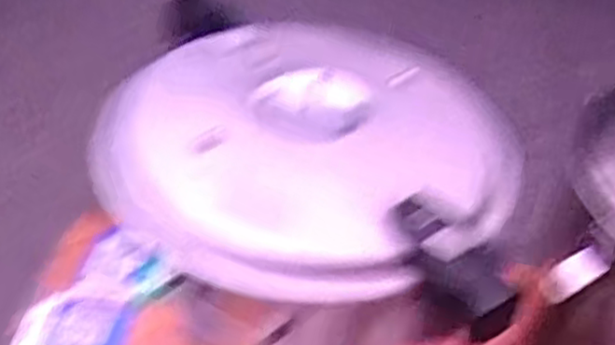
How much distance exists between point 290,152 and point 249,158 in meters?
0.033

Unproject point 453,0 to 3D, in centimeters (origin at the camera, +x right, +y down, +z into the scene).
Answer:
(13.7, -16.3, 68.1)

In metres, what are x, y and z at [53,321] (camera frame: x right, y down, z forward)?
(-0.311, 0.182, 0.866)

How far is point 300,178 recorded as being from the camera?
22.31 inches

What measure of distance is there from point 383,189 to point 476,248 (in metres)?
0.101

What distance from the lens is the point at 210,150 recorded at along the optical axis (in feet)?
1.828

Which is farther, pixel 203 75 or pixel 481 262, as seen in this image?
pixel 203 75

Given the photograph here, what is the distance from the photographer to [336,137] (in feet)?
1.910

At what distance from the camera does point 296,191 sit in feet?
1.855

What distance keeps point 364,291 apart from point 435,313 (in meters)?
0.053

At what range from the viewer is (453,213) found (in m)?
0.536

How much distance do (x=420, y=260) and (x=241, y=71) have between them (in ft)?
0.790

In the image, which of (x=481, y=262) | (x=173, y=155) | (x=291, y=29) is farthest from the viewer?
(x=291, y=29)

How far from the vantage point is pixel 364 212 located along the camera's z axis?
0.571m

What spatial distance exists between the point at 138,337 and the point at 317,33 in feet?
1.341

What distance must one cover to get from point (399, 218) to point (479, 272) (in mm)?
67

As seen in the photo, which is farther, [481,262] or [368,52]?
[368,52]

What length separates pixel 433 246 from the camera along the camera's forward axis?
502mm

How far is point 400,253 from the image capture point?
50.4 cm

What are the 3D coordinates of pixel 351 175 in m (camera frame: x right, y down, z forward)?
(0.035, 0.003, 0.576)

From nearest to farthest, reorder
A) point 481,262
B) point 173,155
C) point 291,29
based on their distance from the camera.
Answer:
point 481,262
point 173,155
point 291,29

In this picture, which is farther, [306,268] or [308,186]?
[308,186]

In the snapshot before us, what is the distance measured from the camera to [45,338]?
84.0 centimetres
